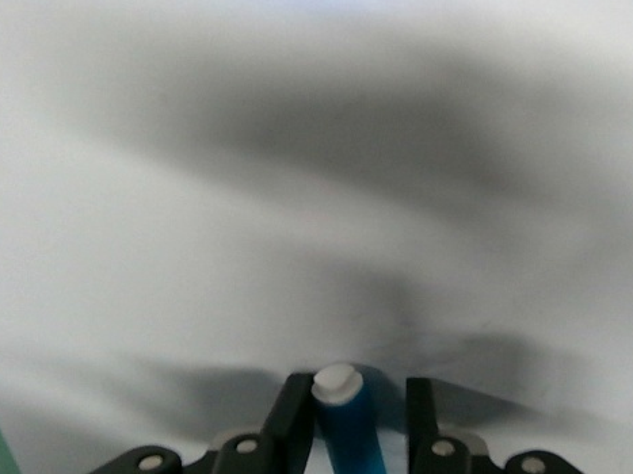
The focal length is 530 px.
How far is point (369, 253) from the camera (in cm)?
14.6
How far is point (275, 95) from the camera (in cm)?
13.4
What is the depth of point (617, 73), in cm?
13.0
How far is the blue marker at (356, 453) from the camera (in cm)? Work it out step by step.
Actual size ≈ 1.6 cm
Opposite edges: (329, 459), (381, 449)
Size in the image = sqrt((381 - 329)^2 + (459 - 449)^2) = 53 px
Depth = focal length * actual size / size in the image = 530 * 1.6 / 53 = 16.0 cm
